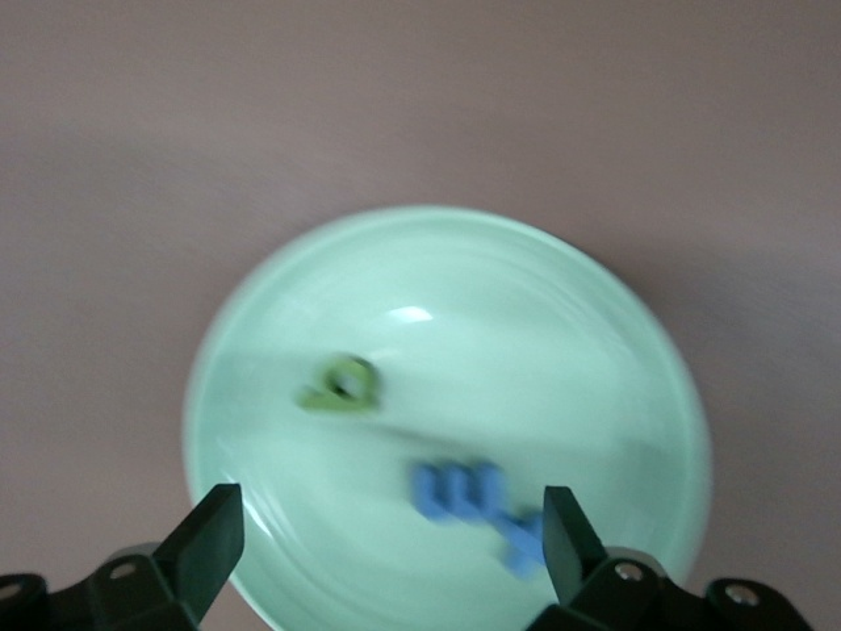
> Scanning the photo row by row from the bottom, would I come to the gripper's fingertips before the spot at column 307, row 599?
no
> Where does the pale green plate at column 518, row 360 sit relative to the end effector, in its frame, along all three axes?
1.9 in to the right, then 1.7 in up, then 1.9 in forward
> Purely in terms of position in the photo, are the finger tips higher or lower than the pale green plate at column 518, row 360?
lower
